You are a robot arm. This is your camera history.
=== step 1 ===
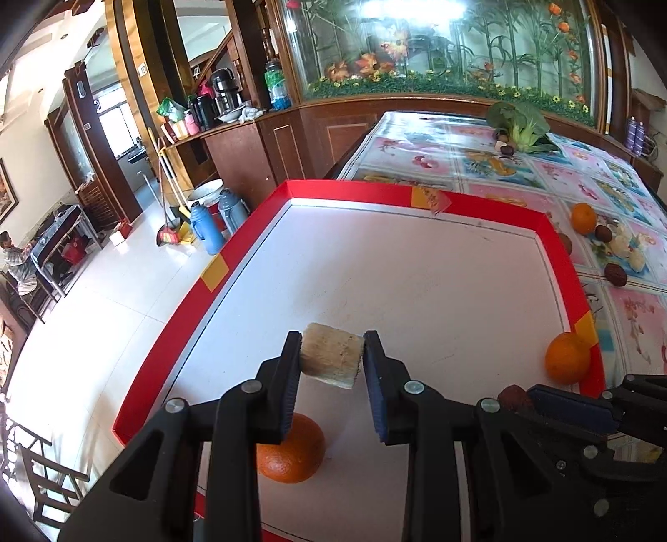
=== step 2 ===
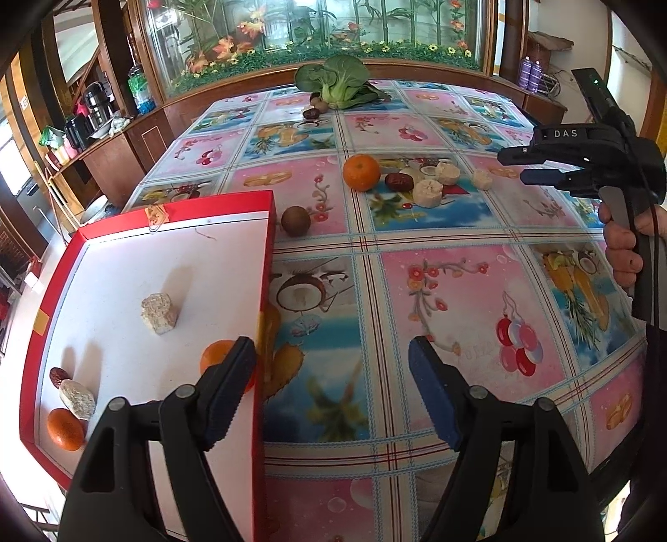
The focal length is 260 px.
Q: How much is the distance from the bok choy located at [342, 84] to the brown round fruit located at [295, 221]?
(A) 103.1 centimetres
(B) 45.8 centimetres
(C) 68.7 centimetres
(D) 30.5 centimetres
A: (D) 30.5 centimetres
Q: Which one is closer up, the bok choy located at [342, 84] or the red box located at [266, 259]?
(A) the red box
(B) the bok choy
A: (A) the red box
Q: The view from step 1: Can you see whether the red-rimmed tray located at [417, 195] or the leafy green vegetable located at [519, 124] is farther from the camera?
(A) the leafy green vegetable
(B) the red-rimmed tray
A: (A) the leafy green vegetable
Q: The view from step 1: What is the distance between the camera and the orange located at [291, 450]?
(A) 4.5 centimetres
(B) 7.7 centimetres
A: (B) 7.7 centimetres
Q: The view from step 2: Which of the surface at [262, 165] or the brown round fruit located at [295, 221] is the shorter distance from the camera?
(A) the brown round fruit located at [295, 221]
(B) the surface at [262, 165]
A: (A) the brown round fruit located at [295, 221]
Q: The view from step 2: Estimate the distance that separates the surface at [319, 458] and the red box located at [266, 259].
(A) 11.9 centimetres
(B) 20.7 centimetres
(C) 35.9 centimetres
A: (A) 11.9 centimetres
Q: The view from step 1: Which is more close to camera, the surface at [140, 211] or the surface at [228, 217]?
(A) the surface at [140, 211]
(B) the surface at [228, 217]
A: (B) the surface at [228, 217]
